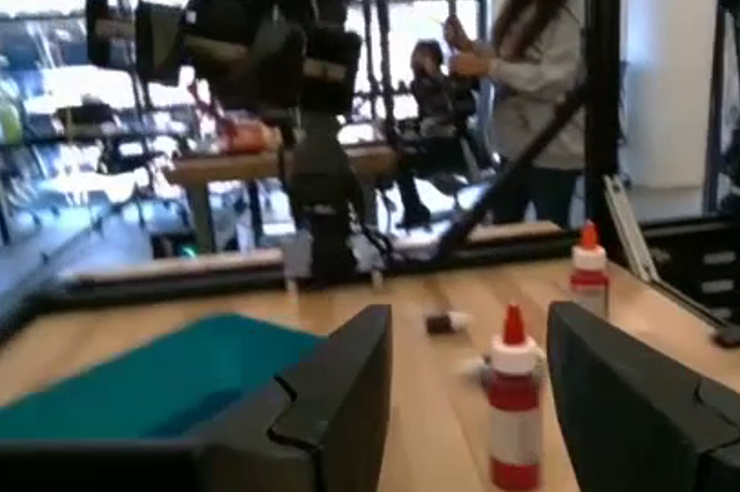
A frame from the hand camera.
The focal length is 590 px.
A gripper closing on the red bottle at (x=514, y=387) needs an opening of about 0.029 m.
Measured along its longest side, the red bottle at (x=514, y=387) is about 0.117 m.
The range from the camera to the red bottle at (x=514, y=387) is 0.348 m.
